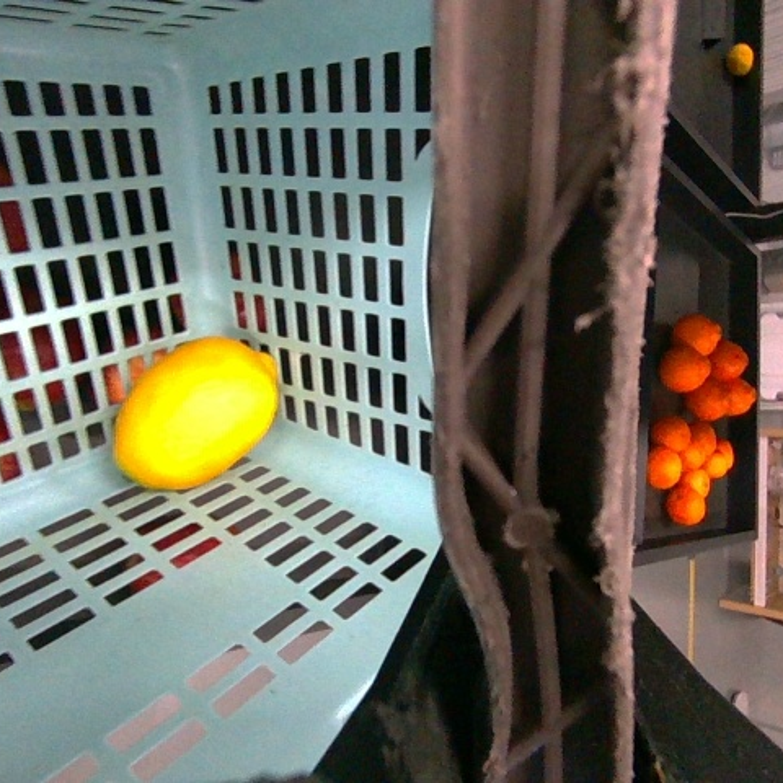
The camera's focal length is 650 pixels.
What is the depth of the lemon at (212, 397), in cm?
16.8
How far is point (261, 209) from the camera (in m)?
0.167
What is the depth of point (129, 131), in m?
0.163
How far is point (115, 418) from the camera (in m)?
0.171
